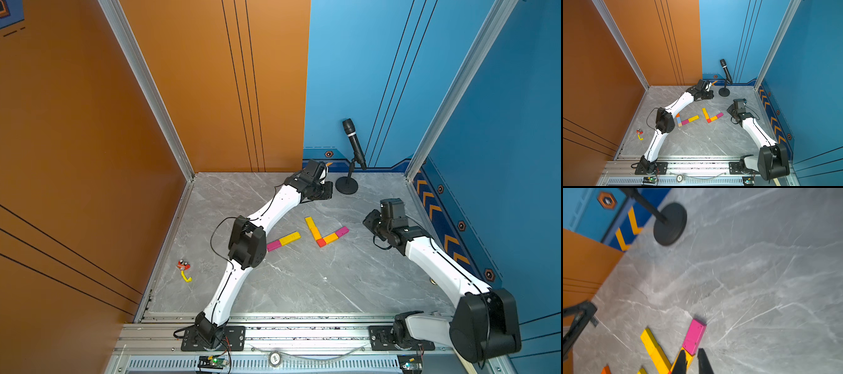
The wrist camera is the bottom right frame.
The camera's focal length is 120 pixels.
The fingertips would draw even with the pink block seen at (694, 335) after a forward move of 11.0 cm.
